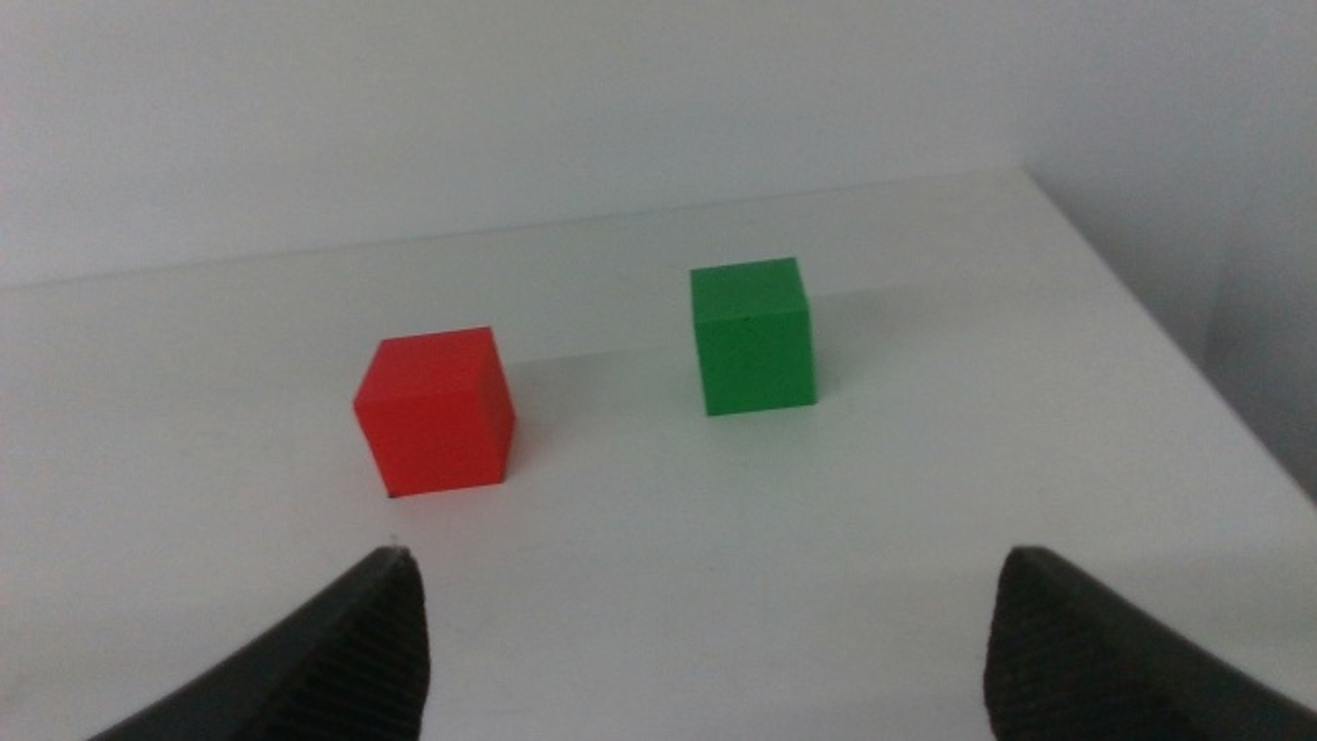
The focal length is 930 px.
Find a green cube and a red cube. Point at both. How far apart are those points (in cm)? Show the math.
Green cube: pixel (748, 297), depth: about 39.6 cm
Red cube: pixel (433, 402), depth: about 37.1 cm
Gap in the image plane: about 13.5 cm
Depth gap = 39.6 - 37.1 = 2.5 cm
Straight-line distance = sqrt(gap in the image plane^2 + depth gap^2) = sqrt(13.5^2 + 2.5^2) = 13.7 cm
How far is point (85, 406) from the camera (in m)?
0.477
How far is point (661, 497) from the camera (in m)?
0.371
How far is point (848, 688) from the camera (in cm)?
28.7
